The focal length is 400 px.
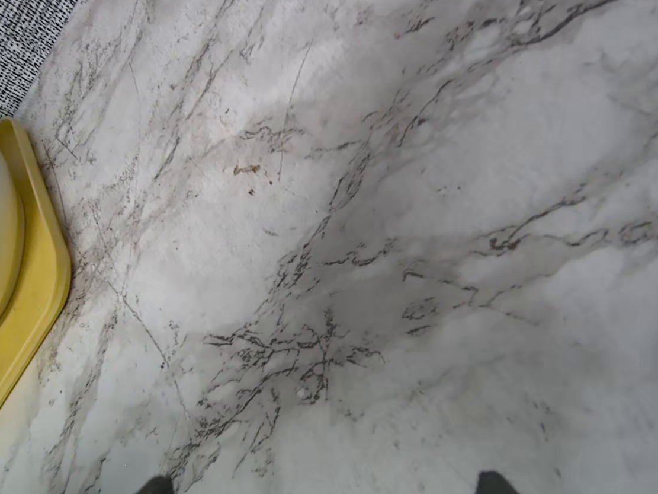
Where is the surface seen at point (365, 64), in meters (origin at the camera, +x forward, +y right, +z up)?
(0.186, 0.016, 0.076)

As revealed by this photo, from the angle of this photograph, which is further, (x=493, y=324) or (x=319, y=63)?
(x=319, y=63)

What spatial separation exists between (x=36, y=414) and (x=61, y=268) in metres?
0.105

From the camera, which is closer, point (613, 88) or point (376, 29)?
point (613, 88)

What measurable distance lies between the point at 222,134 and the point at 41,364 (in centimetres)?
22.0

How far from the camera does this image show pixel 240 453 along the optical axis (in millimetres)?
181

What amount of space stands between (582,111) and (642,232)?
0.041 m

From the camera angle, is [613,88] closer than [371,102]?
Yes

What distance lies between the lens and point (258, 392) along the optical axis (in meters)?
0.182

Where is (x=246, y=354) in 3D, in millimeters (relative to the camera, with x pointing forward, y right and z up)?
(190, -41, -49)

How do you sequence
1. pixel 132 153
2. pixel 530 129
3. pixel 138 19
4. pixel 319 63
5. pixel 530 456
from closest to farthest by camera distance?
pixel 530 456 < pixel 530 129 < pixel 319 63 < pixel 132 153 < pixel 138 19

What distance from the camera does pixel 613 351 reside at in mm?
118

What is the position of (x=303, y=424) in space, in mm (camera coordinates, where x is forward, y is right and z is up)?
(166, -11, -71)

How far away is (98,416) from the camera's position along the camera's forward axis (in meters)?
0.243

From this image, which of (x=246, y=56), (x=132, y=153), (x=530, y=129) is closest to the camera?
(x=530, y=129)

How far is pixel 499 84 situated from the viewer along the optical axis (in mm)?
152

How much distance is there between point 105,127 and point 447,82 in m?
0.254

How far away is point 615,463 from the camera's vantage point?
0.367 ft

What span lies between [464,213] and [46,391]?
30.8 centimetres

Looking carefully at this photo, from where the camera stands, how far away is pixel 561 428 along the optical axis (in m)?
0.120

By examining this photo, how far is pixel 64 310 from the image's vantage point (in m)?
0.285

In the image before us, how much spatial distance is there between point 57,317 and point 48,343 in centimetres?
2.1

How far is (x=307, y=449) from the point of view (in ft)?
0.534
